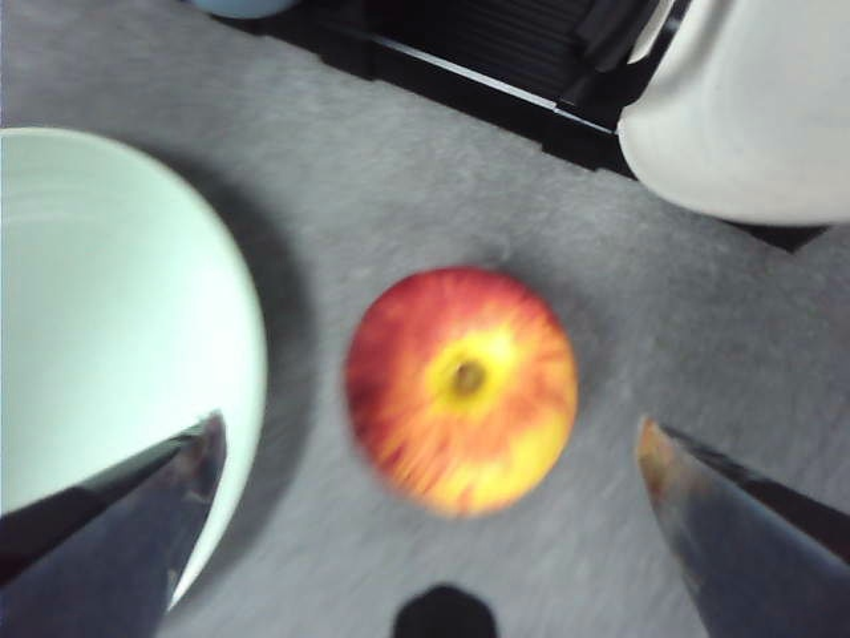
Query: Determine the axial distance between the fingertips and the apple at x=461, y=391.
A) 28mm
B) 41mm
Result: A) 28mm
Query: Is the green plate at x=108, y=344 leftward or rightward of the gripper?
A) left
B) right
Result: A) left
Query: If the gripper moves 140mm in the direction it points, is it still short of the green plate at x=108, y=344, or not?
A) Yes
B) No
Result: B) No
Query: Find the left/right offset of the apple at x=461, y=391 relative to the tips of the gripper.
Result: 7mm right
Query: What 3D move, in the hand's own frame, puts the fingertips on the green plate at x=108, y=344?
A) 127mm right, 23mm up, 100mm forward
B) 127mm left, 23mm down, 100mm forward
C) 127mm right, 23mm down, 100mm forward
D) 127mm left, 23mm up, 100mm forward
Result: B) 127mm left, 23mm down, 100mm forward
